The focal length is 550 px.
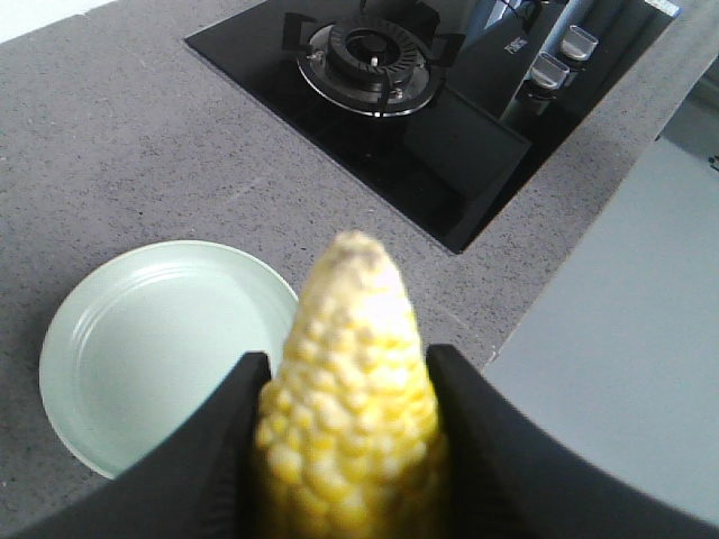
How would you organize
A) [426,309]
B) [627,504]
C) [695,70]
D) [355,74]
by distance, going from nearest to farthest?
[627,504] → [426,309] → [355,74] → [695,70]

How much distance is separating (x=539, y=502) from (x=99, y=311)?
0.421 meters

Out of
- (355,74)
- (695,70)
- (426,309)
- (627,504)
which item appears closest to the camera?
(627,504)

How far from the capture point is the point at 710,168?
6.624ft

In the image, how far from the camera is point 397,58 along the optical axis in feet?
2.106

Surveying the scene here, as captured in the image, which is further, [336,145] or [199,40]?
[199,40]

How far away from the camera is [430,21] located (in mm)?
753

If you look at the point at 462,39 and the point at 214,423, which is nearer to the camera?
the point at 214,423

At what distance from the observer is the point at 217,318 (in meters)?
0.451

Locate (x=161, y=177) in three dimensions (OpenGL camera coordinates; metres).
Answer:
(-0.176, 0.064, -0.526)

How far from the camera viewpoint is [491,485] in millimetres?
76

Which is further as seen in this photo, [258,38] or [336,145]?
[258,38]

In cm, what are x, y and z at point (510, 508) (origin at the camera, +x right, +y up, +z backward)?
(2.0, -3.2, -6.9)

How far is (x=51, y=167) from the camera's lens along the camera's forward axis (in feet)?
1.668

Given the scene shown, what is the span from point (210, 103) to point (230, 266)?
0.706ft

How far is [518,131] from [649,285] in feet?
4.081

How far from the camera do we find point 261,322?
0.455 m

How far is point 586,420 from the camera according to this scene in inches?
54.16

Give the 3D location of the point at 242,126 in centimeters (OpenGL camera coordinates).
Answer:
(-11.0, 12.6, -58.2)

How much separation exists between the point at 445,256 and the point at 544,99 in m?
0.297

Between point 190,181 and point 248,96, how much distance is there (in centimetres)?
13.6

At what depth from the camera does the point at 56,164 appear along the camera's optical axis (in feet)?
1.677

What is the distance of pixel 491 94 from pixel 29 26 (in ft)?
1.735
